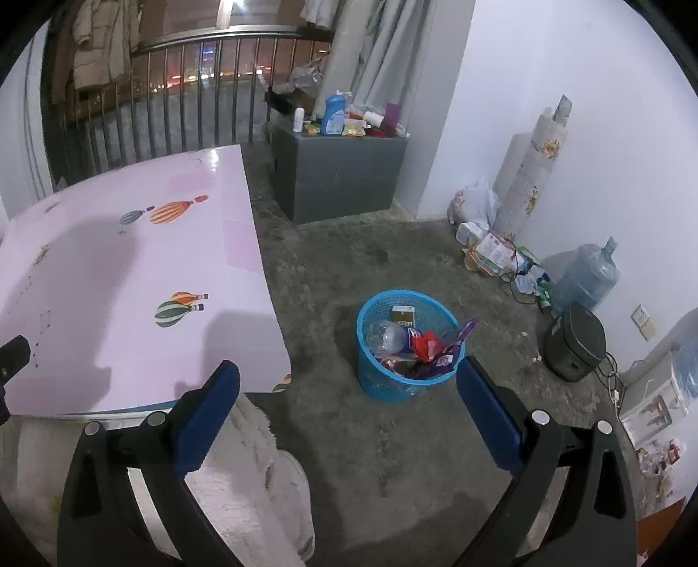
Question: Could you estimate how far the grey cabinet at (336, 174) is from the camera?
Answer: About 1.083m from the camera.

Question: Identify the one closer to the camera: the rolled sheet at (532, 170) or point (323, 448).
Answer: Pretty sure it's point (323, 448).

Question: Of the two, the bench at (131, 270) and the blue basket at (407, 384), which one is farther back?
Answer: The blue basket sits farther back.

Question: What distance separates the bare concrete floor at (393, 458) from the camera?
Answer: Maybe 0.562m.

Question: Say which is nearer to the lens: the balcony railing at (188, 113) or the bag at (473, 205).
Answer: The bag is closer.

Question: Find the depth of point (542, 138).
Answer: 0.893m, roughly.

